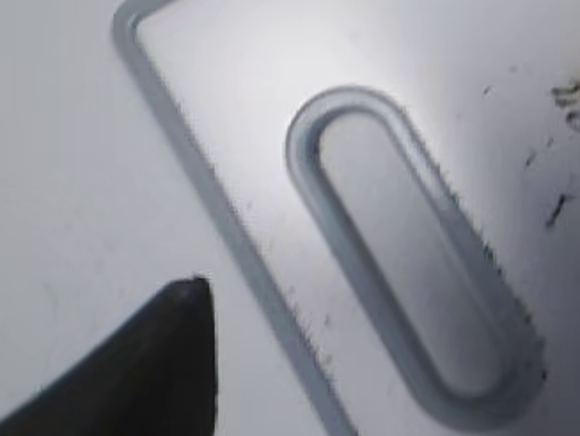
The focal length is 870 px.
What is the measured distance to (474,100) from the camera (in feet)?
0.82

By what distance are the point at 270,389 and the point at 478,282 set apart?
71 mm

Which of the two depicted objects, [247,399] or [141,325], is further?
[247,399]

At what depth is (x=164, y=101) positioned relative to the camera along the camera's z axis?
268mm

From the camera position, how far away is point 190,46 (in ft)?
0.87

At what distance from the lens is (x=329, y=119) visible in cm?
26.0

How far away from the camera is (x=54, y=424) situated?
8.7 centimetres

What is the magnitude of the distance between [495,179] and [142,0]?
4.69 inches

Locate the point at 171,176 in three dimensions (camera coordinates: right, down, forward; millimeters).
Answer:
(-36, -13, 274)

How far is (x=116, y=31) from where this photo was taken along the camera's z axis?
0.882ft

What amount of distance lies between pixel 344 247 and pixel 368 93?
0.05 metres

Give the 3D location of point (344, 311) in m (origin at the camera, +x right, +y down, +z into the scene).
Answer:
(0.016, 0.027, 0.262)

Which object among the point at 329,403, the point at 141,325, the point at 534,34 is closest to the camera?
the point at 141,325

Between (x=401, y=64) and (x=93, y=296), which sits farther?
(x=93, y=296)

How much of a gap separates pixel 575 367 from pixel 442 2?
0.11 metres

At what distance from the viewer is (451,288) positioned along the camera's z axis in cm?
25.7

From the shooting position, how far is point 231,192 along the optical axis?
0.27 m

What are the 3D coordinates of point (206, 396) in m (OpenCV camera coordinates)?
(-0.011, 0.023, 0.119)

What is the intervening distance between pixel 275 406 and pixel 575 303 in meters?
0.10

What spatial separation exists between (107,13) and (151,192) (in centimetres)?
5.7

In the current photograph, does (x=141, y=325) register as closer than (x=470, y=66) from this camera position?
Yes

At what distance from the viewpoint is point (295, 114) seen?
0.853 feet

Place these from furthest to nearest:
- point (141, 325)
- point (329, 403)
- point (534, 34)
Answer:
point (329, 403), point (534, 34), point (141, 325)
